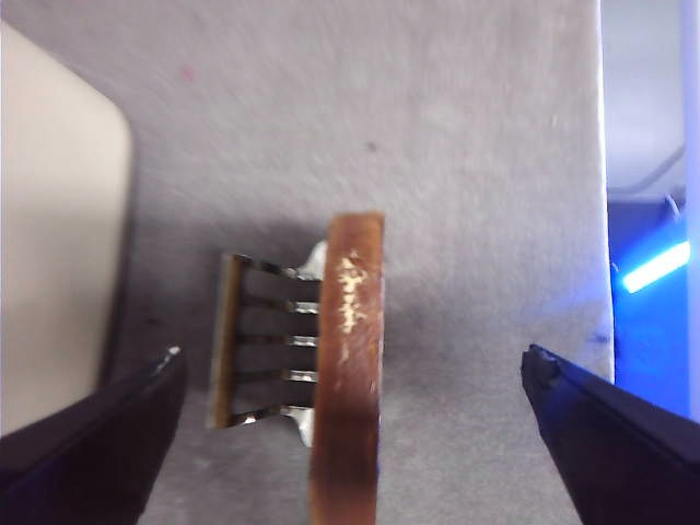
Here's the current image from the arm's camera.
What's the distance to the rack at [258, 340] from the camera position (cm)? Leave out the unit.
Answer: 28.9
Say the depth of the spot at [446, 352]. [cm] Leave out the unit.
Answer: 27.3
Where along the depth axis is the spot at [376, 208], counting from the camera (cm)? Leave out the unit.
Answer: 29.2
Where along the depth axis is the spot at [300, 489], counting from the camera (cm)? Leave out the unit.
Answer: 7.0
